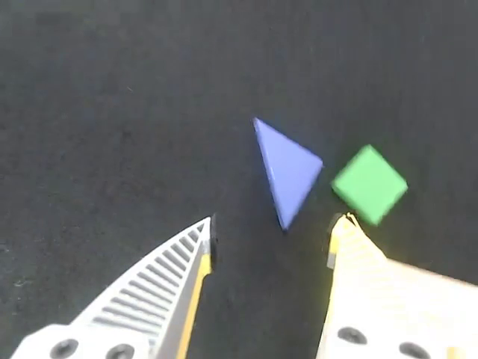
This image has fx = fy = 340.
[request] I need the width of the green square. Measure in millimetres.
[reply] The physical width of the green square comes out to 36 mm.
[request] how far apart the blue triangle at 293,167 and the green square at 369,183
Measure in millimetres.
[reply] In the real scene, the blue triangle at 293,167 and the green square at 369,183 are separated by 47 mm, point to point.
[request] Looking at this photo, what's the depth of the green square (millimetres)?
[reply] The z-distance from the camera to the green square is 204 mm.
